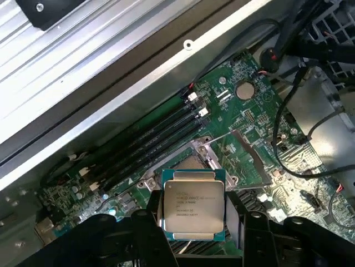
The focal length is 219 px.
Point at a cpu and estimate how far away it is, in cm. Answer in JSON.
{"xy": [193, 205], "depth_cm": 14.1}
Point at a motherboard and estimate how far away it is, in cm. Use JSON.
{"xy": [261, 111], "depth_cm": 25.2}
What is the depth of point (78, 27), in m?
0.277
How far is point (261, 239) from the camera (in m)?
0.083
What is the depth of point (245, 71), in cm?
25.0
